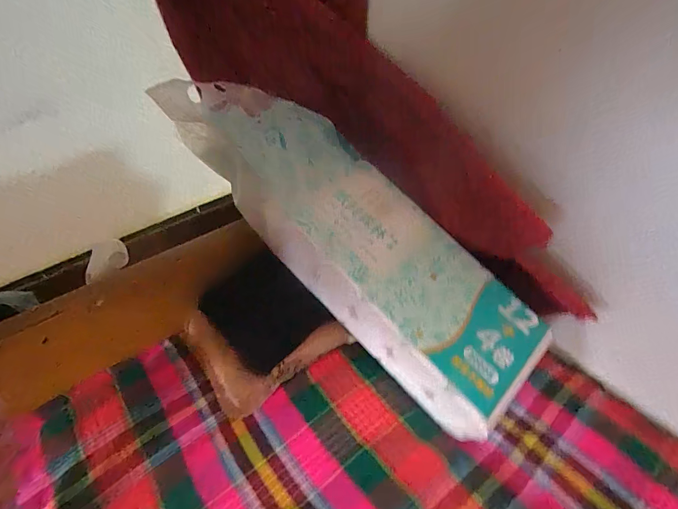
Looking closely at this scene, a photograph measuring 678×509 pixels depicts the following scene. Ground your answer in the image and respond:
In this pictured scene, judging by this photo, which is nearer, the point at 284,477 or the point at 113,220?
the point at 284,477

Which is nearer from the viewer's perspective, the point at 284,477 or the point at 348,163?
the point at 284,477

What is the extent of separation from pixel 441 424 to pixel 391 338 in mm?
138

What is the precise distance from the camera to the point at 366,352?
21.19 inches

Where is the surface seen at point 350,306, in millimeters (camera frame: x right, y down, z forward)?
(16, 69, 490)

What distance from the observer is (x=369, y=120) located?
2.210 feet

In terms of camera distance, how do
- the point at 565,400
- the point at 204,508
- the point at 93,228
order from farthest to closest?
the point at 93,228
the point at 565,400
the point at 204,508

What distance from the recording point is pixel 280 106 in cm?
59.0

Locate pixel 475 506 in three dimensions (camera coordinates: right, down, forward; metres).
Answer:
(0.157, 0.291, 0.428)

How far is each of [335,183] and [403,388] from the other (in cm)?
30.2

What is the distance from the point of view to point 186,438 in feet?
1.584

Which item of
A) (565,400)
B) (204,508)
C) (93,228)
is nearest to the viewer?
(204,508)

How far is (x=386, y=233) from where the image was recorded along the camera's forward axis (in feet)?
1.643

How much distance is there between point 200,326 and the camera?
572mm

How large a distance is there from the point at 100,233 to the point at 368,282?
119.0cm

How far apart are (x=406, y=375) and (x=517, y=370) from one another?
136mm

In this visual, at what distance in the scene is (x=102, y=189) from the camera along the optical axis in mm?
1259

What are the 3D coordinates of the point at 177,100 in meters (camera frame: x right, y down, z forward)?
(-0.234, -0.223, 0.540)

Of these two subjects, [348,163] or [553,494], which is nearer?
[553,494]

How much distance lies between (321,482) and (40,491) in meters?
0.328

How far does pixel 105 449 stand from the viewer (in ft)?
1.531

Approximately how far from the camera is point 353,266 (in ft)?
1.521

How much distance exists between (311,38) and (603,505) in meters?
0.835
